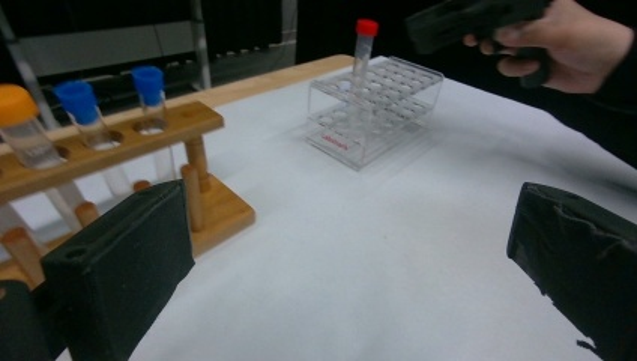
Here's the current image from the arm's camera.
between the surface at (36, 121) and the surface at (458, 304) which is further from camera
The surface at (458, 304).
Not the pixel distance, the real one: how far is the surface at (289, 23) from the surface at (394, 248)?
111.7 in.
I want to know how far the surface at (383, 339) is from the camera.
8.1 in.
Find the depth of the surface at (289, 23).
107.4 in.
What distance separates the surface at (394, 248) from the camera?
10.4 in.
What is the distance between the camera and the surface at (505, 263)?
10.3 in.
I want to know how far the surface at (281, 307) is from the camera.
8.5 in.
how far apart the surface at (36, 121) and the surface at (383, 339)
9.0 in.
